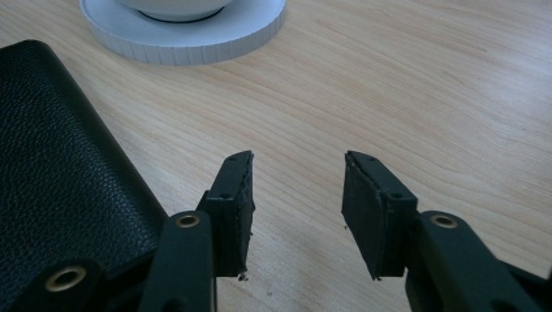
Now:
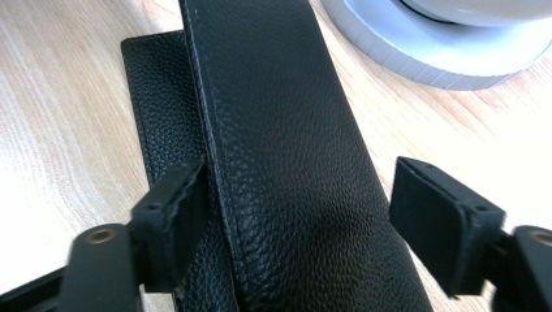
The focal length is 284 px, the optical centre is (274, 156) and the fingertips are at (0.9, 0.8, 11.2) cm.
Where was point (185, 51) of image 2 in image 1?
out of view
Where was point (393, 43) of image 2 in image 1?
[153, 43]
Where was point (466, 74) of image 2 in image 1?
[221, 42]
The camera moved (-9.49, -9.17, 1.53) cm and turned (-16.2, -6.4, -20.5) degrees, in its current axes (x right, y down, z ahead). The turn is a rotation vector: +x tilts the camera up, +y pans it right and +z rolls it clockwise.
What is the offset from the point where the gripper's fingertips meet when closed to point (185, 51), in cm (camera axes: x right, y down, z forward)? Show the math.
Match in image 1: out of view, so can't triangulate
Depth by eye ≈ 13.3 cm
Right of the camera = (x - centre x) · depth / focal length = (185 - 274) · 13.3 / 284 = -4.2 cm
Down from the camera = (y - centre y) · depth / focal length = (51 - 156) · 13.3 / 284 = -4.9 cm
Offset = (right, down, depth) - fingertips = (-4.2, -4.9, 13.3) - (0.9, 0.8, 11.2) = (-5.1, -5.7, 2.1) cm
Between the fingers? no
